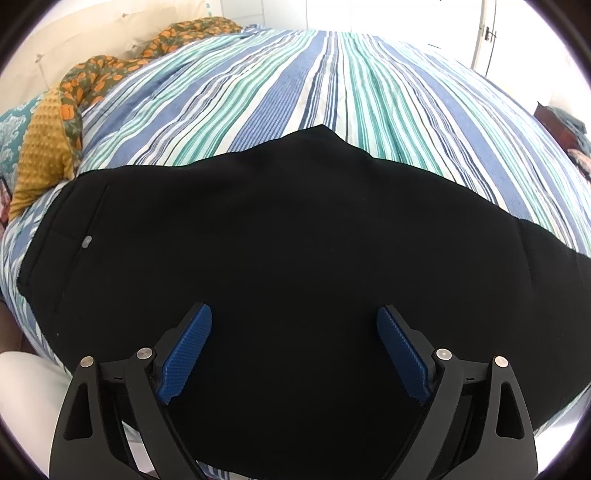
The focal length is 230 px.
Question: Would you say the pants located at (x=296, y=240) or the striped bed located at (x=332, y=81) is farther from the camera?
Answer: The striped bed

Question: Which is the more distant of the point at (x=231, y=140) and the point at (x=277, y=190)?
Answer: The point at (x=231, y=140)

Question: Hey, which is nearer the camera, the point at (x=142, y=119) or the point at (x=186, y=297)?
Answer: The point at (x=186, y=297)

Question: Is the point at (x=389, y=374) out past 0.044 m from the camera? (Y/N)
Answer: Y

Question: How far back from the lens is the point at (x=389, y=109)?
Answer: Approx. 0.27 m

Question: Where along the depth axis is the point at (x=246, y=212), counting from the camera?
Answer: Approx. 0.15 m

